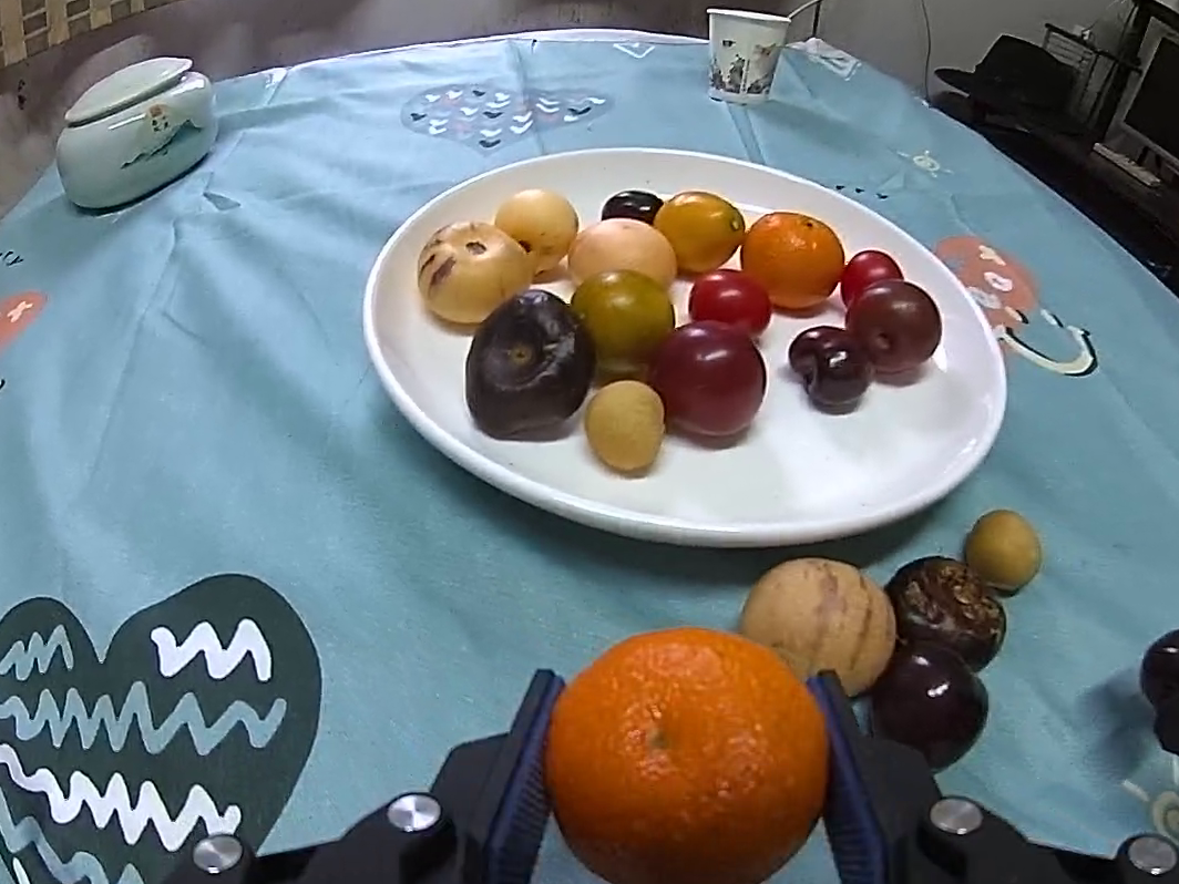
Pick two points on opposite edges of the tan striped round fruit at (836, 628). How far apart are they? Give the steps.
Actual span ≈ 3.9 cm
Endpoints: (763, 577), (885, 663)
Apparent span = √((885 − 763)² + (663 − 577)²) = 149 px
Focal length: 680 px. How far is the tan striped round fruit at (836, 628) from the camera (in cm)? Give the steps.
Distance = focal length × actual span ÷ apparent span = 680 × 3.9 ÷ 149 = 17.8 cm
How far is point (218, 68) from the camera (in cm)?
74.9
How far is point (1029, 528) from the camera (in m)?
0.21
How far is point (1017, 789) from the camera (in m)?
0.17
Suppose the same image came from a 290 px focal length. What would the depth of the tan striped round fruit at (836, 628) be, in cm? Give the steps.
Distance = focal length × actual span ÷ apparent span = 290 × 3.9 ÷ 149 = 7.6 cm
